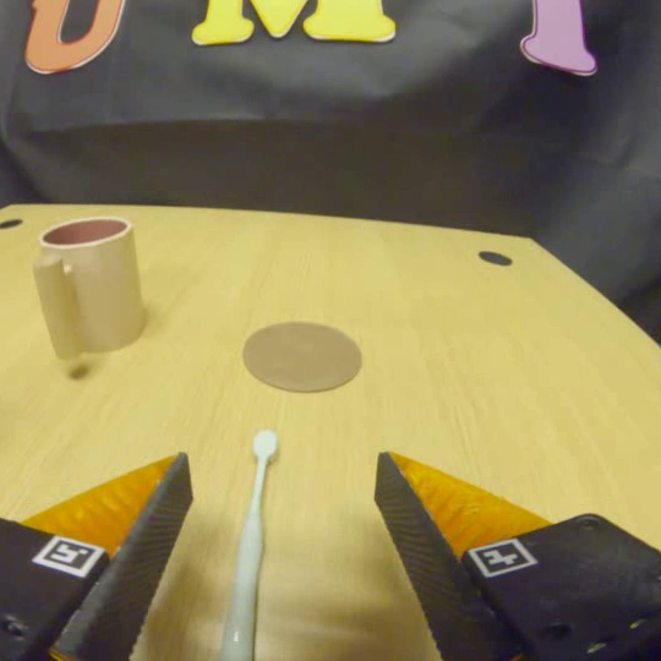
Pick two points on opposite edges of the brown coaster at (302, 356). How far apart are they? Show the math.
Physical size ≈ 9.0 cm
Edges: (242, 356), (361, 356)
Size in the image = 361 - 242 = 119 px
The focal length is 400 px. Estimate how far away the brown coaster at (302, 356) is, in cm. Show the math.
Distance = focal length × physical size / size in the image = 400 × 9.0 / 119 = 30.3 cm
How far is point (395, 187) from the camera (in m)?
0.641
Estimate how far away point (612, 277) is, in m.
0.591
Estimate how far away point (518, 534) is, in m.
0.077
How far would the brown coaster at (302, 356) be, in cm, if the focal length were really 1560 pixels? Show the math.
Distance = focal length × physical size / size in the image = 1560 × 9.0 / 119 = 118.0 cm
